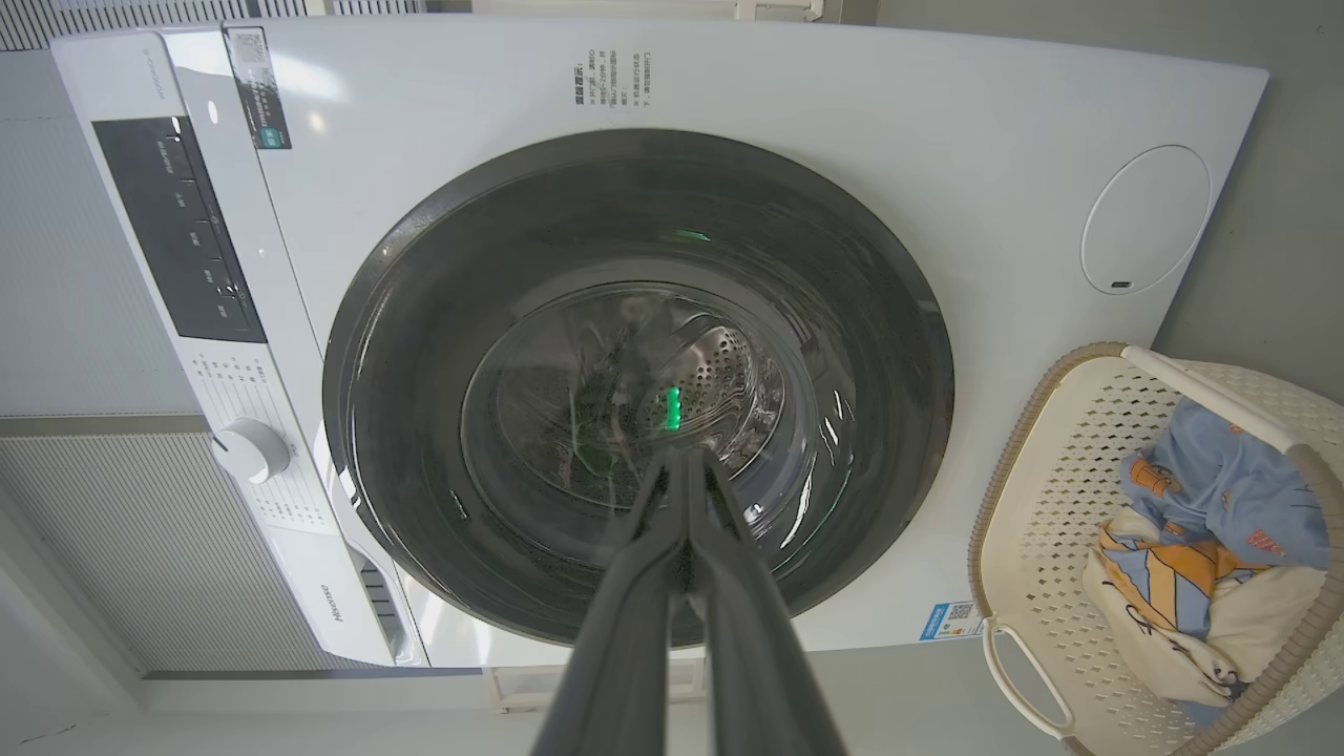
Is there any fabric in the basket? Yes, there is fabric in the basket.
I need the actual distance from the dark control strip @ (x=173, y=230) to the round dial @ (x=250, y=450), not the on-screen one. 6.4 in
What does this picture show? A dark gripper points at the round door of a white front-loading appliance, with a basket of cloth items beside it, all seen sideways.
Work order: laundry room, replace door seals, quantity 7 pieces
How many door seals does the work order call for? 7 pieces
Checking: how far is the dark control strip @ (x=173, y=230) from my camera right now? 12.6 in
